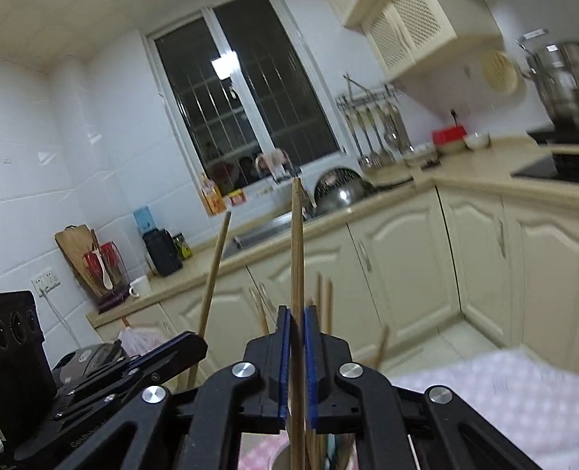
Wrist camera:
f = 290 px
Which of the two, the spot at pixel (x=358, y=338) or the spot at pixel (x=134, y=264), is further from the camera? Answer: spot at pixel (x=134, y=264)
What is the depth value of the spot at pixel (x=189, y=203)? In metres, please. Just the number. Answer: 1.62
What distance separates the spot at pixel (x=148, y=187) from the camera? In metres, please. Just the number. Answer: 1.56
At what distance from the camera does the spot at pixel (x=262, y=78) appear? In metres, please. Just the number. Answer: 1.60
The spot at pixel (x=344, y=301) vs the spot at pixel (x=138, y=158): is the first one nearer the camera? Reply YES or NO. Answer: YES.
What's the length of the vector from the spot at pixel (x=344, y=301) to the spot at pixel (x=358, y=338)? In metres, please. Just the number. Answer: 0.22
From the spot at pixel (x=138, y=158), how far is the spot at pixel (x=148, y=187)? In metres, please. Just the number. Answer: 0.19
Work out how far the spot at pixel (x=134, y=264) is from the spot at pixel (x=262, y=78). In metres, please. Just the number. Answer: 1.34
